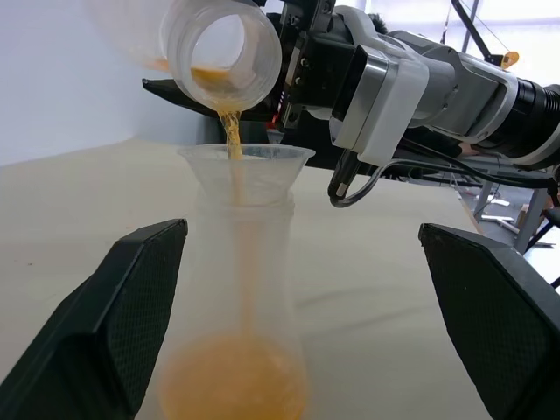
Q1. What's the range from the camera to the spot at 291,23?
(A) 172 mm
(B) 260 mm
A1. (A) 172 mm

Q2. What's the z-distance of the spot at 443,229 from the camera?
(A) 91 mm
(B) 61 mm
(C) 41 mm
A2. (A) 91 mm

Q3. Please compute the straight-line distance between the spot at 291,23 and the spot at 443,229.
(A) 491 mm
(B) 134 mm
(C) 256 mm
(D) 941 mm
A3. (B) 134 mm

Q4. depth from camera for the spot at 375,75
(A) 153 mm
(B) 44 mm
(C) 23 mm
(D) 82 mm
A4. (A) 153 mm

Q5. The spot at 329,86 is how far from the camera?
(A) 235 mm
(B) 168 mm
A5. (B) 168 mm

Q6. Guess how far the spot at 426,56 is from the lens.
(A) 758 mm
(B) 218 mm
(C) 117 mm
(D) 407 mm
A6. (B) 218 mm

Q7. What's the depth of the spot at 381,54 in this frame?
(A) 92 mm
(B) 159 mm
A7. (B) 159 mm

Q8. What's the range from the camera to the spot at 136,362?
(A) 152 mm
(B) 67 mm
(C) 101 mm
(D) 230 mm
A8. (B) 67 mm

